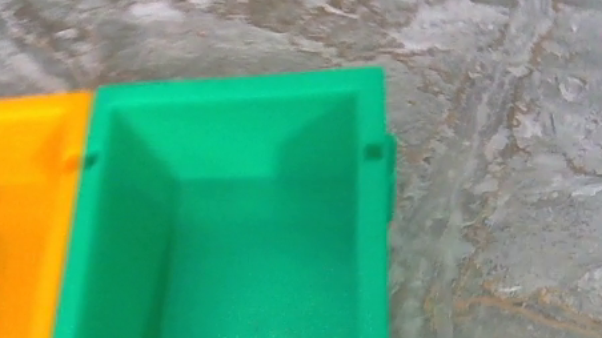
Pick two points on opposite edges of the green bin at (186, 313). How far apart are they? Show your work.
Physical size: about 11.8 cm
Endpoints: (58, 313), (388, 314)
Apparent size = sqrt((388 - 58)^2 + (314 - 313)^2) = 330 px
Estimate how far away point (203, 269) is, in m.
0.266
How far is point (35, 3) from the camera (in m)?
0.359
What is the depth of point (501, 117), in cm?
25.2
